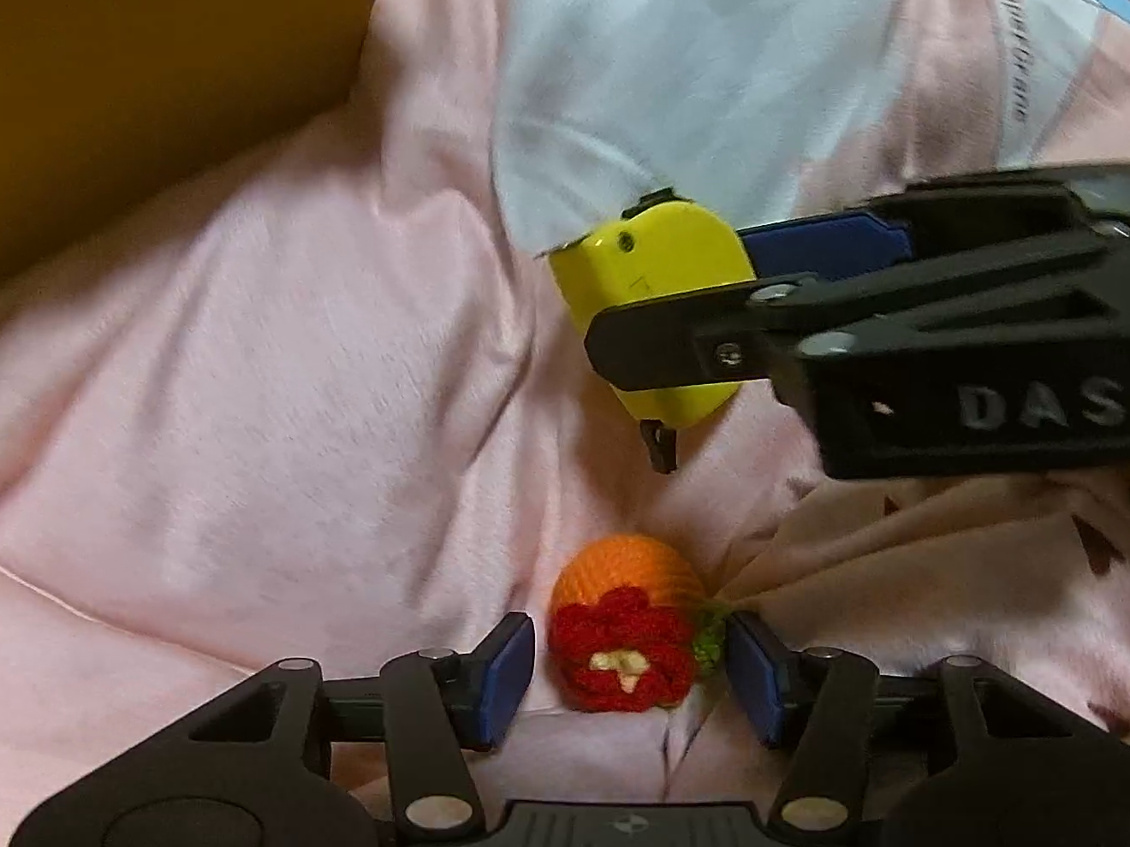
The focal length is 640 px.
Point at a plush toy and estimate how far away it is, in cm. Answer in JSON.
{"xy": [633, 619], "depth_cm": 13.6}
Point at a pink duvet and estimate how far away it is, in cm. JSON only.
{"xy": [306, 411], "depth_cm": 11.6}
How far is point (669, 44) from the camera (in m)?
0.131
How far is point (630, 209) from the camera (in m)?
0.141
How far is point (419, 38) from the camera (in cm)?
13.8
